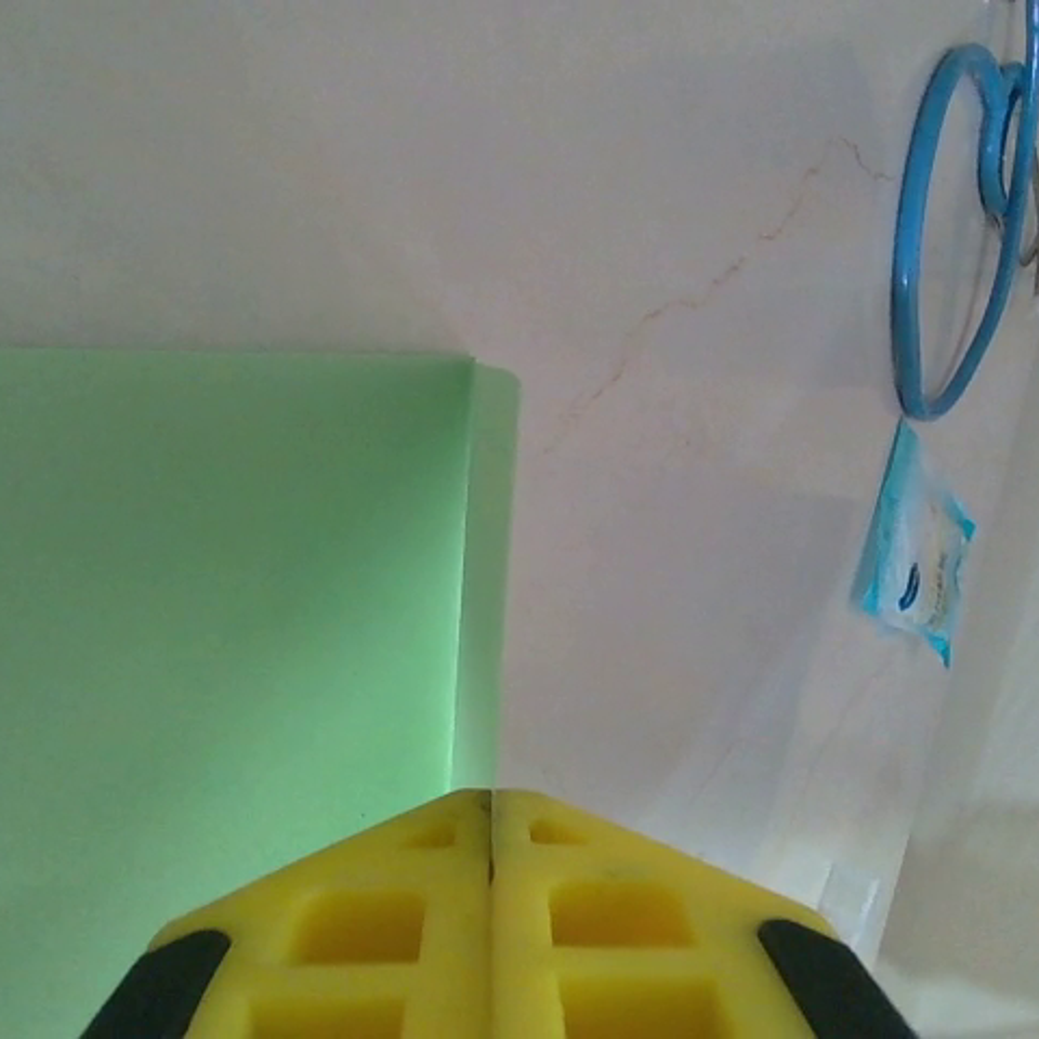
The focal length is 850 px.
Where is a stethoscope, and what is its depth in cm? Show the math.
Location: (1009, 87)
Edges: (958, 398), (987, 51)
Size in pixels = sqrt((987 - 958)**2 + (398 - 51)**2) = 348 px
Physical size ~ 15.7 cm
Depth = focal length * physical size / size in pixels = 850 * 15.7 / 348 = 38.3 cm
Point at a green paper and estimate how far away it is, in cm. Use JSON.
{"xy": [191, 585], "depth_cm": 12.4}
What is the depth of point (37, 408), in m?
0.10
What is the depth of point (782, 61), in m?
0.23
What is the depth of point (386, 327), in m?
0.14
